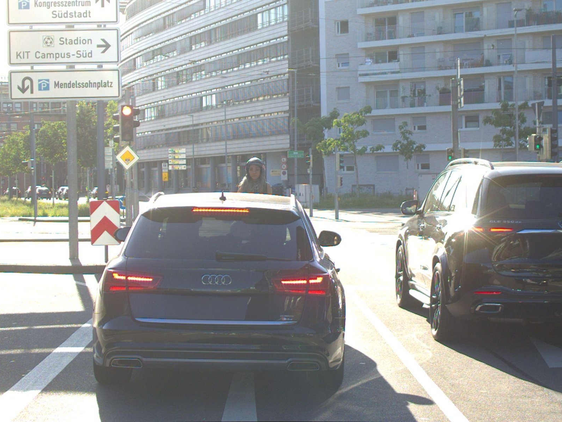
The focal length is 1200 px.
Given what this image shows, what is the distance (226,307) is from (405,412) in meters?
1.41

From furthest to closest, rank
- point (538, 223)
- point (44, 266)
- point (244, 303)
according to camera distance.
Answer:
point (44, 266) → point (538, 223) → point (244, 303)

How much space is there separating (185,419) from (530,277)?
13.7 feet

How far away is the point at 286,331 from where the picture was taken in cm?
807

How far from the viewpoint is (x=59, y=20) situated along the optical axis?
21.3 meters

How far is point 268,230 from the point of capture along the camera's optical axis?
8.43 metres

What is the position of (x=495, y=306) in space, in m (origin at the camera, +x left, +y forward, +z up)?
(-1.92, 10.79, -0.85)

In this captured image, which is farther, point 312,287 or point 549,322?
point 549,322

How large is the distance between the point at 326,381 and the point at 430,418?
866 millimetres

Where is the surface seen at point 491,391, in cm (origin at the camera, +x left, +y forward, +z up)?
(-159, 910, -135)

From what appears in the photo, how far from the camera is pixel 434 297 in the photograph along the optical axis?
1308 cm

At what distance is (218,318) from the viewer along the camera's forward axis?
806 centimetres

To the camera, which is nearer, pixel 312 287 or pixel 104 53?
pixel 312 287

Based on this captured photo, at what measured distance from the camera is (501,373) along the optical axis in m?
9.97

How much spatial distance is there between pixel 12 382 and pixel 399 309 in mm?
6205

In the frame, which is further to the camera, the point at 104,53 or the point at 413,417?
the point at 104,53

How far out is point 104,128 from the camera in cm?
7407

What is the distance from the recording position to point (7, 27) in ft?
69.1

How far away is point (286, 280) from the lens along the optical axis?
317 inches

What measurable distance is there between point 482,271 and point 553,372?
1.25 m

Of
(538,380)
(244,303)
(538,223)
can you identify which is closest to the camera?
(244,303)

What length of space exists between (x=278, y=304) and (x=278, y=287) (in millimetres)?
116

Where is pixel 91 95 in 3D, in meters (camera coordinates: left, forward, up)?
(3.35, 21.31, 2.03)
